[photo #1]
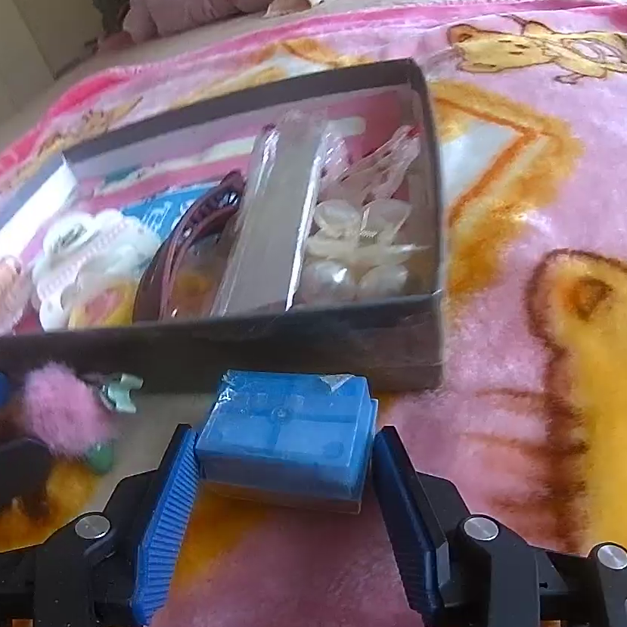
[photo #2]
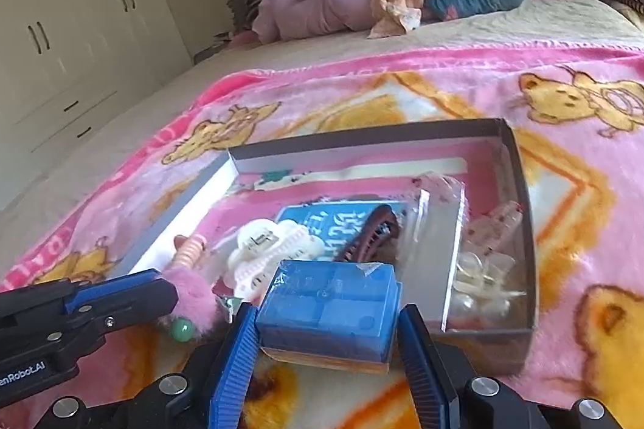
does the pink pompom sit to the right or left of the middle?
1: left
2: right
1

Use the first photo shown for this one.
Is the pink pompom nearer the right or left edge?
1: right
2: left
2

